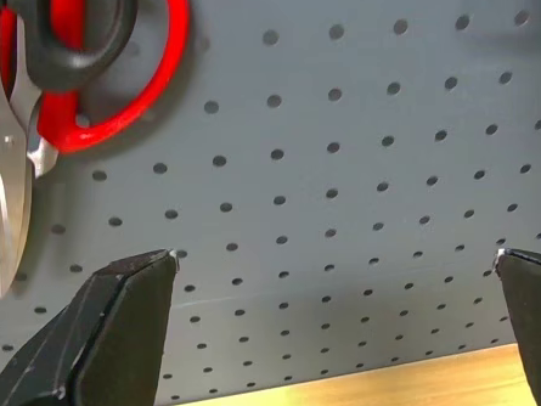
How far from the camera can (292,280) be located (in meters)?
0.246

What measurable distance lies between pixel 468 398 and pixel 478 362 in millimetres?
28

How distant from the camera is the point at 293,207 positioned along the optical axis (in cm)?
22.0

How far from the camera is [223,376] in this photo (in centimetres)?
28.6

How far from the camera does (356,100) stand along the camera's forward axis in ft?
0.641

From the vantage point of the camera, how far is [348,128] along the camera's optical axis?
20.2 centimetres

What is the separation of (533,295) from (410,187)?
137 millimetres

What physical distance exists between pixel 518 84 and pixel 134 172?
166mm

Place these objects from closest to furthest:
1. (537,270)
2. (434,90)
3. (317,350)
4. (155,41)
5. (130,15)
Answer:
(537,270), (130,15), (155,41), (434,90), (317,350)

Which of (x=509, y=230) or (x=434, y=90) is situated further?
(x=509, y=230)

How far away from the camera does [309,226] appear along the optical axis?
0.228 meters

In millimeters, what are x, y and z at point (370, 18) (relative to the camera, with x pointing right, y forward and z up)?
(37, 178, 68)

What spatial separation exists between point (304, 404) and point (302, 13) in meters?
0.227

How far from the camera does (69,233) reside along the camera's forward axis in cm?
21.2

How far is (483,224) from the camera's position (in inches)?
9.56

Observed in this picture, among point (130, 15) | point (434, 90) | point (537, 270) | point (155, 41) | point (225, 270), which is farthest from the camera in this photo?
point (225, 270)

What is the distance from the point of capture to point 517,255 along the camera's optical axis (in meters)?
0.098

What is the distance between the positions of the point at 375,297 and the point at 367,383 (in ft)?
0.240

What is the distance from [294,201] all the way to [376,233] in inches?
1.89

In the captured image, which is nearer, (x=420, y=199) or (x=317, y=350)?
(x=420, y=199)

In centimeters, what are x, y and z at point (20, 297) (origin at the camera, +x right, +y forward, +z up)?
(-11.8, 22.9, -4.5)

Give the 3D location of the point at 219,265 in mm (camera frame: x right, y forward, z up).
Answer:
(-24, 233, -31)
